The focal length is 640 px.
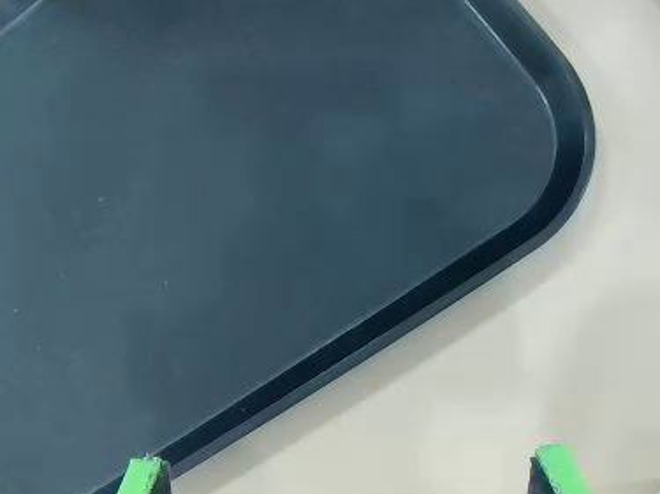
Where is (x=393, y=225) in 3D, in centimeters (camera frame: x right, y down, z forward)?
(2.6, -0.9, 26.0)

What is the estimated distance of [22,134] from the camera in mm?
294

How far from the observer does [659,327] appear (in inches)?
9.41

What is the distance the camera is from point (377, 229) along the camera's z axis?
26.0 cm

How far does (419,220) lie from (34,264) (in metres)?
0.178

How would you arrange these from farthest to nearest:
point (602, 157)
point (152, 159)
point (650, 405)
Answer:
1. point (152, 159)
2. point (602, 157)
3. point (650, 405)

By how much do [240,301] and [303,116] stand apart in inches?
3.31

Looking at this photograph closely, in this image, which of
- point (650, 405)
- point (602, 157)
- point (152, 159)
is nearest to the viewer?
point (650, 405)

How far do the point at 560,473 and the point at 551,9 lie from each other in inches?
9.02

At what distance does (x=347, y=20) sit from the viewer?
11.04 inches

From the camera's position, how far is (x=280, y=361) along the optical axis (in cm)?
25.6

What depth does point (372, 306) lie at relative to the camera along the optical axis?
255mm

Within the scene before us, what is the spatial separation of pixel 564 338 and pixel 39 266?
0.772ft

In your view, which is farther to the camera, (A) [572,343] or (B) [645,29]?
(B) [645,29]

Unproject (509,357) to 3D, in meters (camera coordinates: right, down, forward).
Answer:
(0.072, 0.044, 0.246)

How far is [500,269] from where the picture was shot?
242 mm

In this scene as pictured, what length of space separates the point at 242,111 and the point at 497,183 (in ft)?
0.378

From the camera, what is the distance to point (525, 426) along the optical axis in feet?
0.787

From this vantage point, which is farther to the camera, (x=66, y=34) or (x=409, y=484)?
(x=66, y=34)

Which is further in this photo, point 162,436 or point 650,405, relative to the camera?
point 162,436

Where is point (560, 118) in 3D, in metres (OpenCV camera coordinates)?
(0.097, -0.055, 0.255)

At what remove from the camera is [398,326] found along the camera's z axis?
0.791ft

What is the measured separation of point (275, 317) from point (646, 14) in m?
0.223
